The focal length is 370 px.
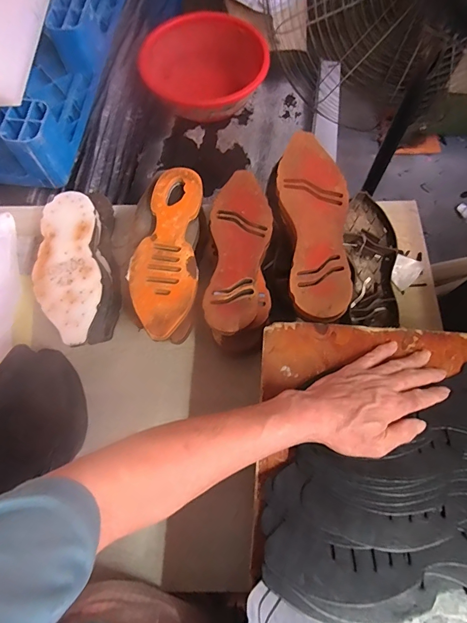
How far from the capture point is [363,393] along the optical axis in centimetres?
38.3

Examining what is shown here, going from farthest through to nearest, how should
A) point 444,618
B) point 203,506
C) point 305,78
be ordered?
point 305,78 > point 203,506 > point 444,618

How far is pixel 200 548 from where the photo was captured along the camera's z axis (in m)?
0.551

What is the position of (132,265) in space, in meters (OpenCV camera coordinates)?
(-0.155, -0.071, 0.564)

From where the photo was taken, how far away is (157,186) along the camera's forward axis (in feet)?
2.024

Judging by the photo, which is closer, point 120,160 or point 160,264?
point 160,264

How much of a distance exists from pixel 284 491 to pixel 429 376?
0.206 m

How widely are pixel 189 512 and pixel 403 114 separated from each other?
89.8cm

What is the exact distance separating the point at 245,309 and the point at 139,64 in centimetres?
102.2

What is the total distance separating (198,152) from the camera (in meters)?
1.198

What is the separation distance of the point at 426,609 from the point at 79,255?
627mm

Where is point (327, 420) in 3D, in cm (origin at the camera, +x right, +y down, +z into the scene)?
(9.4, 10.9, 36.7)

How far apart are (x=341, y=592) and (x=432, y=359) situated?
265mm

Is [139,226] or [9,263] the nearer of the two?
[139,226]

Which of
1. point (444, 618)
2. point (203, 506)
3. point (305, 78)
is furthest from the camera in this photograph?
point (305, 78)

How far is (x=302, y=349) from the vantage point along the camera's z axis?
0.456m

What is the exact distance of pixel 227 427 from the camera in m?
0.354

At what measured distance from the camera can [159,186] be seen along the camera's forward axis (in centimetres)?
61.6

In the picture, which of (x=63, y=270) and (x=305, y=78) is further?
(x=305, y=78)

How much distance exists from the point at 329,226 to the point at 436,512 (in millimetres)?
395

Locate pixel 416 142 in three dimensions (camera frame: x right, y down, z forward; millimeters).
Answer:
(846, -780, 1694)

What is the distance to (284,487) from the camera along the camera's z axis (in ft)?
1.290

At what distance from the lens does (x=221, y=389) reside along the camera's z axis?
24.72 inches
